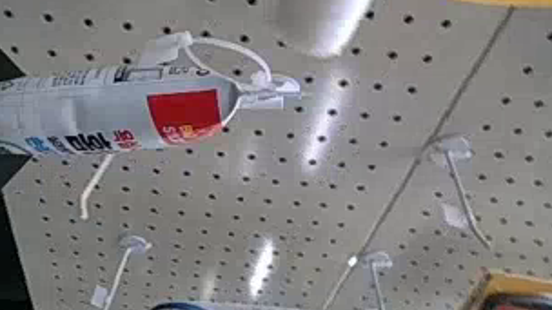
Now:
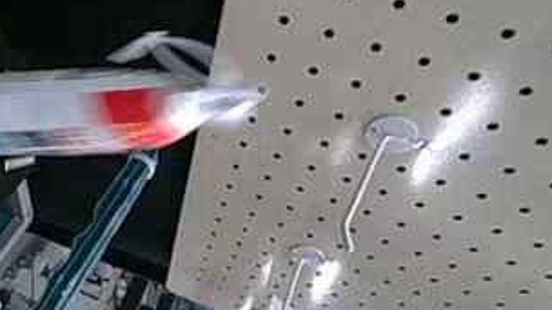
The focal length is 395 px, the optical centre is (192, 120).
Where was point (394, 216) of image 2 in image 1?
[175, 189]
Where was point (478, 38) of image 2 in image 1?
[151, 37]
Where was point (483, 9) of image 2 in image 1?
[143, 16]
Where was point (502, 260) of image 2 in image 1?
[262, 201]
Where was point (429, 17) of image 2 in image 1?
[112, 28]
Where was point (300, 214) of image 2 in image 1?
[109, 209]
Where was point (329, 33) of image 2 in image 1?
[53, 53]
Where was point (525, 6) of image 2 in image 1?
[166, 10]
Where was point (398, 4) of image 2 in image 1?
[88, 22]
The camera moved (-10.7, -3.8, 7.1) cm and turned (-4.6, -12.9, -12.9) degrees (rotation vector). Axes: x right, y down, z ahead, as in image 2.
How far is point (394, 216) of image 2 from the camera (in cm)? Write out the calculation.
Same point in image 1: (175, 189)
Lens distortion: small
Corrected for the turn = (175, 189) rotated by (4.6, 12.9, 12.9) degrees = (252, 162)
Parallax in x = 252 - 394 = -142 px
Pixels from centre = 252 - 192 = 60 px
Depth = (focal length * move right - pixels from centre * move ahead) / parallax = (395 * (-10.7) - 60 * 7.1) / (-142) = (-4226.5 - 426) / (-142) = -4652.5 / (-142) = 32.8 cm
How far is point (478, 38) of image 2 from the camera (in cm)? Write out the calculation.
Same point in image 1: (151, 37)
Lens distortion: small
Corrected for the turn = (151, 37) rotated by (4.6, 12.9, 12.9) degrees = (264, 5)
Parallax in x = 264 - 478 = -214 px
Pixels from centre = 264 - 192 = 72 px
Depth = (focal length * move right - pixels from centre * move ahead) / parallax = (395 * (-10.7) - 72 * 7.1) / (-214) = (-4226.5 - 511.2) / (-214) = -4737.7 / (-214) = 22.1 cm
